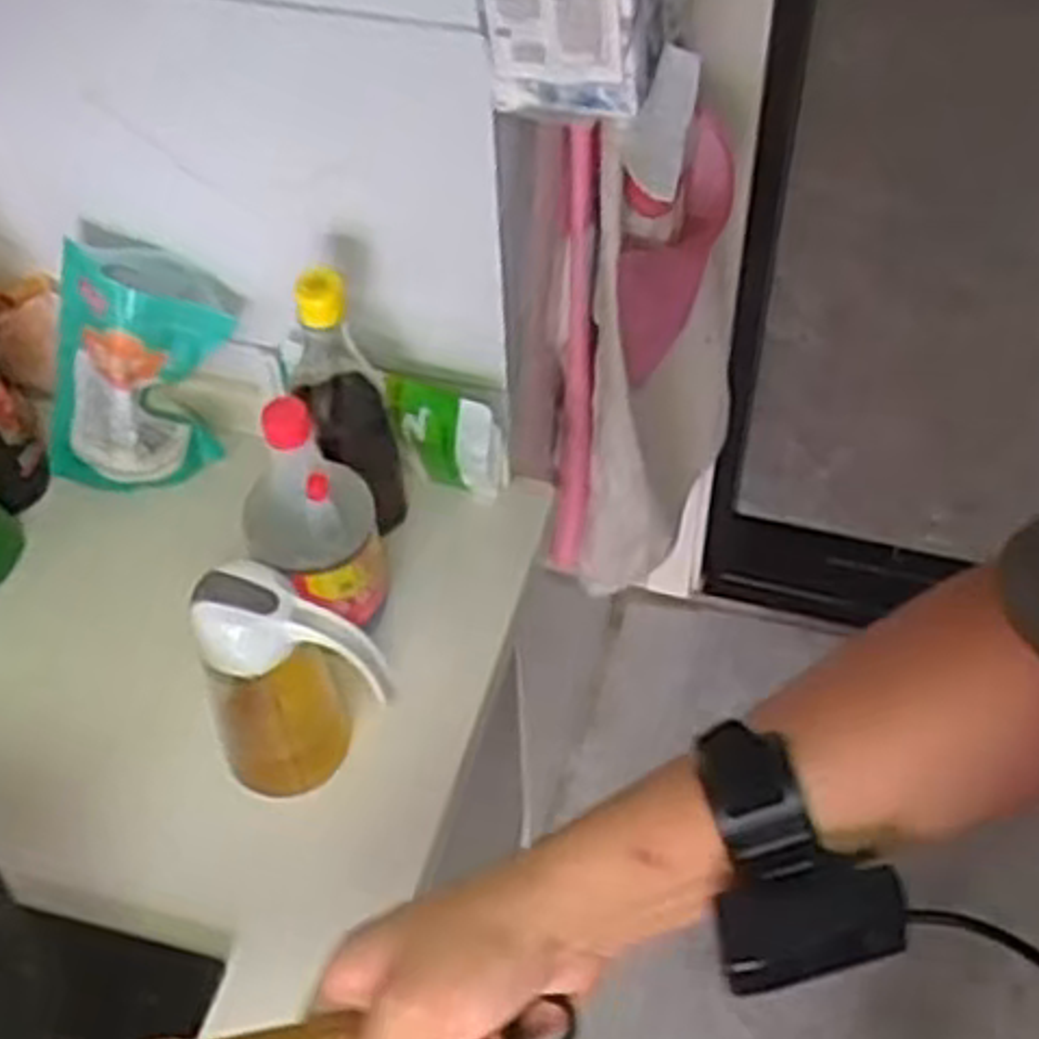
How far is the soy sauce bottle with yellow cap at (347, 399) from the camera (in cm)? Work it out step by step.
Edges: (299, 274), (392, 532)
Real span ≈ 19.5 cm
Apparent span = √((392 − 299)² + (532 − 274)²) = 274 px
Focal length ≈ 1340 px
Depth = focal length × real span ÷ apparent span = 1340 × 19.5 ÷ 274 = 95.4 cm
